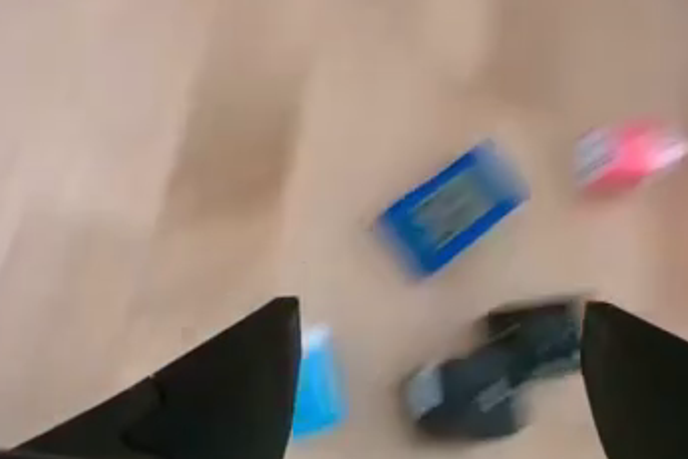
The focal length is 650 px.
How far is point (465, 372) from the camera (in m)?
0.25
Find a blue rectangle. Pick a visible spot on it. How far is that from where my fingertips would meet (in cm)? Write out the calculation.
Where the fingertips would meet: pixel (438, 327), depth ≈ 11.0 cm
Blue rectangle: pixel (447, 208), depth ≈ 29.0 cm
Ahead = object depth - fingertip depth = 29.0 - 11.0 = 18.0 cm
Right of the fingertips ≈ 2.1 cm
Down from the fingertips ≈ -2.2 cm
Distance = √(ahead² + right² + down²) = √(18.0² + 2.1² + (-2.2)²) = 18.3 cm
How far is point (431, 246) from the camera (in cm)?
28.1
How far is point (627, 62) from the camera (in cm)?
39.4
